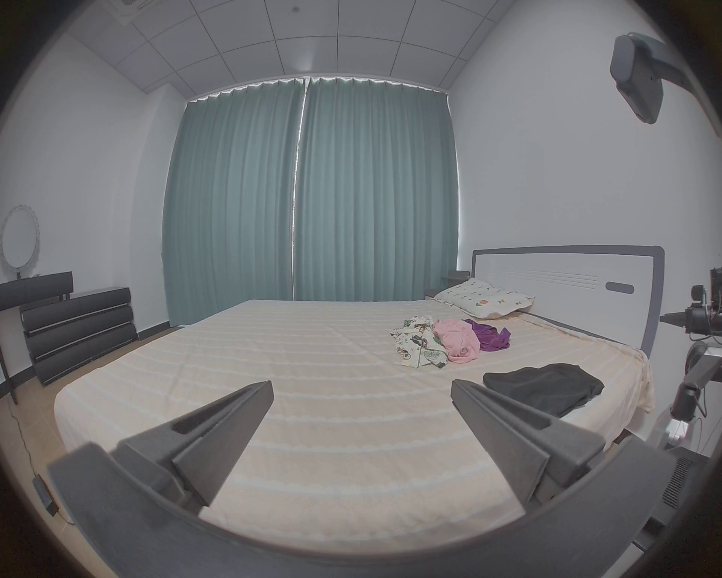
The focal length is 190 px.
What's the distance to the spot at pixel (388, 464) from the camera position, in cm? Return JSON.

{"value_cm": 24.4}

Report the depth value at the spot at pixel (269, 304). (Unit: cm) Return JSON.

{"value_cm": 134.3}

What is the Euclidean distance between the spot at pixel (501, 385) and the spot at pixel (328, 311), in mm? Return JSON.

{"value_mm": 1003}

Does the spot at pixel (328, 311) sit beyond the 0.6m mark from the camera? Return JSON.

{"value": true}

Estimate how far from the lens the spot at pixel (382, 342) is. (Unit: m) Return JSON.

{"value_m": 0.746}

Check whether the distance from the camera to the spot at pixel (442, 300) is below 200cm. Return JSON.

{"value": true}

